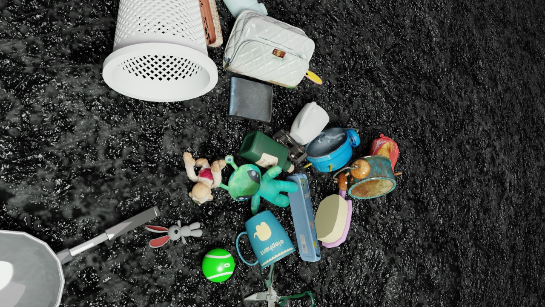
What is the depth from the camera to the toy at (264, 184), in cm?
85.7
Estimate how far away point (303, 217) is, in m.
0.91
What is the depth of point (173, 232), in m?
0.74
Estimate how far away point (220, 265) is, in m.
0.75
